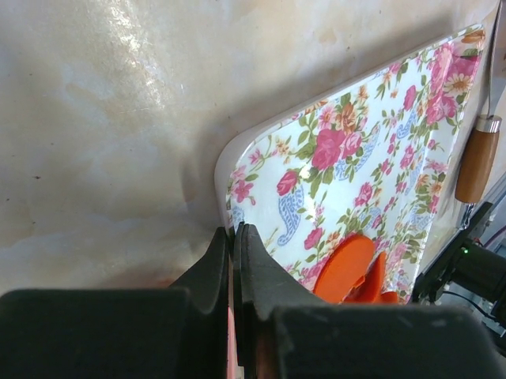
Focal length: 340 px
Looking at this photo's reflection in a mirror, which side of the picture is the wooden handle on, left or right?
left

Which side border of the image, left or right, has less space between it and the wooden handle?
right

